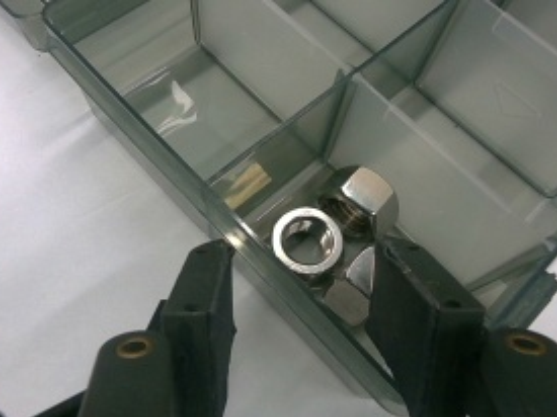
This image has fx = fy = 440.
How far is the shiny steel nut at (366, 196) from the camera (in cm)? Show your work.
Physical size ~ 1.7 cm
Endpoints: (338, 223), (384, 180)
Size in the image = sqrt((384 - 338)**2 + (223 - 180)**2) = 63 px
Depth = focal length * physical size / size in the image = 440 * 1.7 / 63 = 11.9 cm
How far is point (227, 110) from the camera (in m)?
0.152
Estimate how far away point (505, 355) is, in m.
0.062
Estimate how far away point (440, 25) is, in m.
0.130
